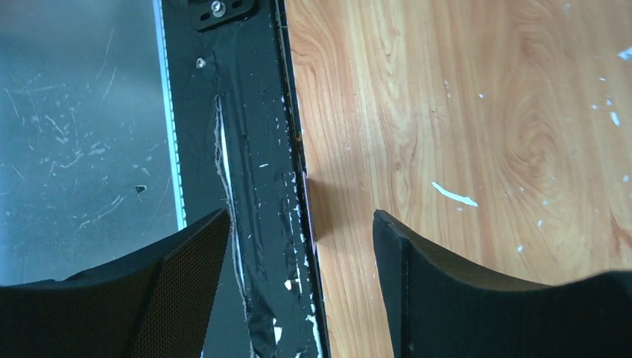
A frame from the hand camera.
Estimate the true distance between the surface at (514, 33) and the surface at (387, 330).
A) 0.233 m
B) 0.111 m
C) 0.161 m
A
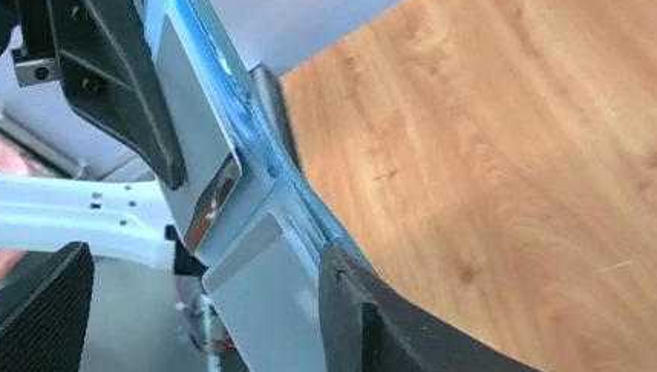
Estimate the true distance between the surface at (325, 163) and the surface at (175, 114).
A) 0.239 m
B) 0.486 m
B
